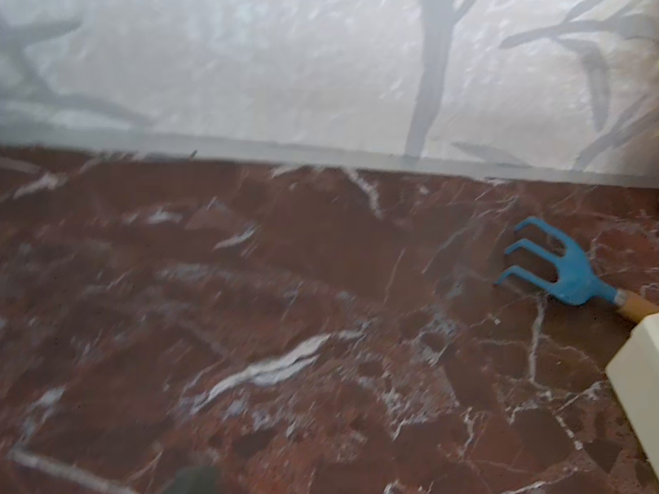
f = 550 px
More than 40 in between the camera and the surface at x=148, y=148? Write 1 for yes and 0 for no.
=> 0
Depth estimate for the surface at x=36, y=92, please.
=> ~0.525 m.
